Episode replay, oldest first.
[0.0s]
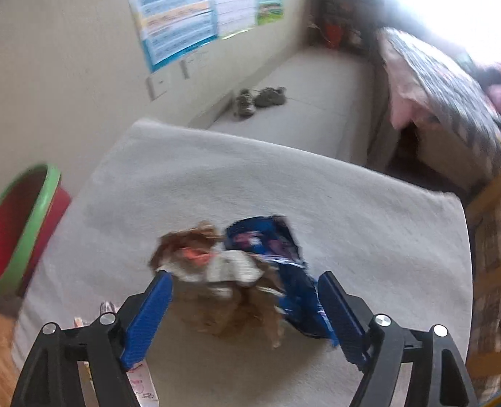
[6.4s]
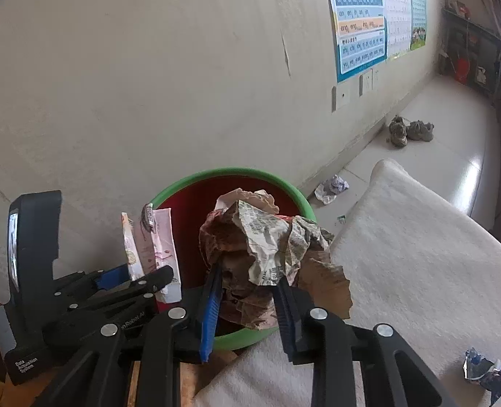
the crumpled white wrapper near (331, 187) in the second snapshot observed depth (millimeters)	796
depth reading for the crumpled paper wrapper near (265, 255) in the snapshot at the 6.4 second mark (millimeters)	104
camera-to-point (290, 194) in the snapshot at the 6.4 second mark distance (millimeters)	266
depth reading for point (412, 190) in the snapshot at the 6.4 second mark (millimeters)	253
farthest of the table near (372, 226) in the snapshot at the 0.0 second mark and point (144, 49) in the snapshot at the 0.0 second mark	point (144, 49) in the snapshot at the 0.0 second mark
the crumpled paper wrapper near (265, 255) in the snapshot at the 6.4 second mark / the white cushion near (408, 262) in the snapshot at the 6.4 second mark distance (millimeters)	207
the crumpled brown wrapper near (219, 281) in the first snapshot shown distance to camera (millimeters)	117
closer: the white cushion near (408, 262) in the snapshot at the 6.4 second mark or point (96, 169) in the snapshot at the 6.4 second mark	white cushion near (408, 262) in the snapshot at the 6.4 second mark
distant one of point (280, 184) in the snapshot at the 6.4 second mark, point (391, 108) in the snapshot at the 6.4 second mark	point (391, 108) in the snapshot at the 6.4 second mark
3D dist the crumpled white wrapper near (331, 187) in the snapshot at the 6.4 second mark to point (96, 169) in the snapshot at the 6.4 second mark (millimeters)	743
